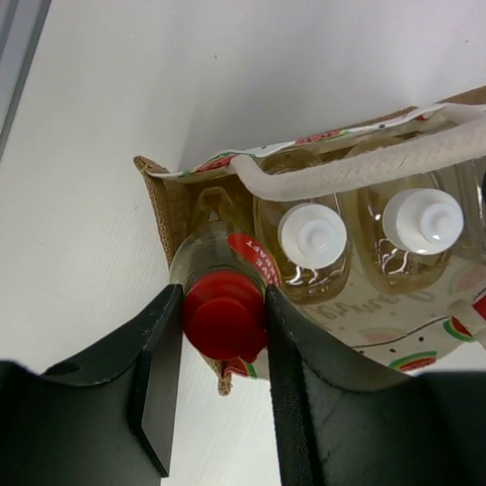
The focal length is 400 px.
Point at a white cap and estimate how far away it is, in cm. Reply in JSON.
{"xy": [312, 233], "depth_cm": 17.2}
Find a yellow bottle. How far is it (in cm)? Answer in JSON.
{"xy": [404, 223], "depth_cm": 17.7}
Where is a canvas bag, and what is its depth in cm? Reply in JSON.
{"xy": [476, 132], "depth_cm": 10.4}
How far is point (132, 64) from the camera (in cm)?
35.6
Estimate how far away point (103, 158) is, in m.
0.366
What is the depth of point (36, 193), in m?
0.374
